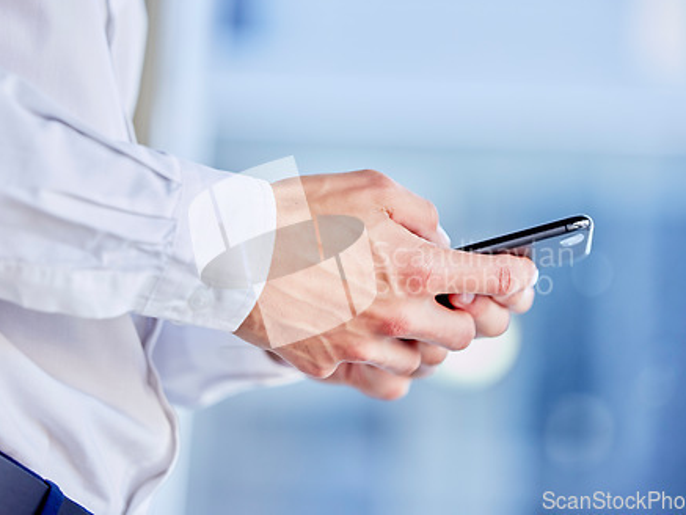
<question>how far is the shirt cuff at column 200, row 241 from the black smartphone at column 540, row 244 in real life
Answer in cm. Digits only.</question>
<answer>22.6</answer>
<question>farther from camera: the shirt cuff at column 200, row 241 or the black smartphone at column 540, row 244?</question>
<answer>black smartphone</answer>
